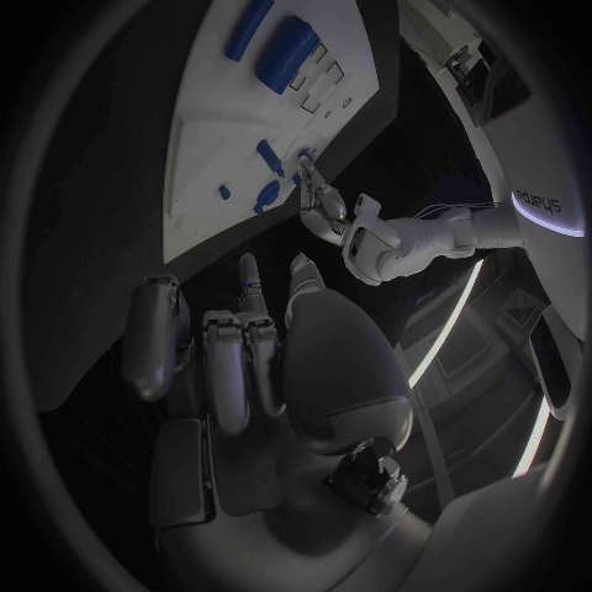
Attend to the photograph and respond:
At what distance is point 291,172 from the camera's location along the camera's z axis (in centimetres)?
35.9

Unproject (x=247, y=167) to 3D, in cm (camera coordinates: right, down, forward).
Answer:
(-6.6, -15.3, 21.1)

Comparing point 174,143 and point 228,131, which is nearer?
point 174,143

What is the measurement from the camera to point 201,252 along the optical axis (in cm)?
35.0

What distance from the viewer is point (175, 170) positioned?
0.396 feet

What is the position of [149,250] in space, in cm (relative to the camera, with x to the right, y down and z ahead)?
(-21.7, -5.5, 19.4)

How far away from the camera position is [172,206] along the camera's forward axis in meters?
0.152

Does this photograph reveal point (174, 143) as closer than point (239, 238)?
Yes

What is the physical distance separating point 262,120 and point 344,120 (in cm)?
23.7

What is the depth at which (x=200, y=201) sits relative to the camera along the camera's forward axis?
0.620ft

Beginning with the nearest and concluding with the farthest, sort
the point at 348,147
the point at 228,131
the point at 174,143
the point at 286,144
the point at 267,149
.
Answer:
the point at 174,143, the point at 228,131, the point at 267,149, the point at 286,144, the point at 348,147

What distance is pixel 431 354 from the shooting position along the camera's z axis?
1343 millimetres

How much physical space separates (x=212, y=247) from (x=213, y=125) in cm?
29.6

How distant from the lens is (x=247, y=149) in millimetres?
179

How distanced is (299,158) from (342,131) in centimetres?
15.8

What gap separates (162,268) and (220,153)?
0.692 ft

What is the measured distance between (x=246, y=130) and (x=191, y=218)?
138 millimetres

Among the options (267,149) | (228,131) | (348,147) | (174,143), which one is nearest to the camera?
(174,143)

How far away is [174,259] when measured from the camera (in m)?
0.272

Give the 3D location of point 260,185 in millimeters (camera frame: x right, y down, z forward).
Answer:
(-64, -183, 309)

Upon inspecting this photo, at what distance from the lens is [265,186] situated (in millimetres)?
331

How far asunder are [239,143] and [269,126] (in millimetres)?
47

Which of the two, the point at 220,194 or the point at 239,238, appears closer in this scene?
the point at 220,194
